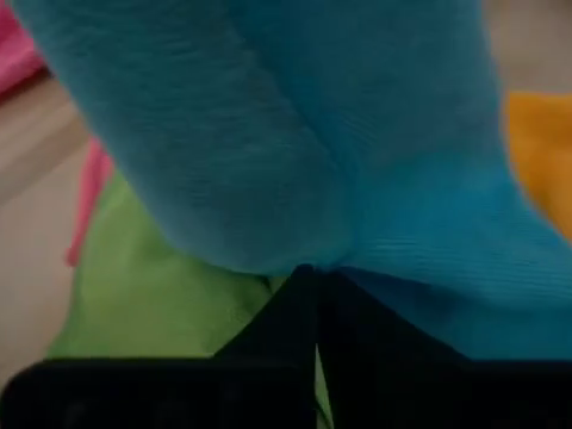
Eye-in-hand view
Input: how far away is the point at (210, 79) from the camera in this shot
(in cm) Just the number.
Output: 8.0
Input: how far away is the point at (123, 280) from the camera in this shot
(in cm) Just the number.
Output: 15.1
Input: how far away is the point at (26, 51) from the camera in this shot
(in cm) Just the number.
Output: 28.1
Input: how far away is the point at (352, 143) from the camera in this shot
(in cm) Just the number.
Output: 10.2
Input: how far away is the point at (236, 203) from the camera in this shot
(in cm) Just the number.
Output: 10.4
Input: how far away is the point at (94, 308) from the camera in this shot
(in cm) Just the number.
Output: 16.1
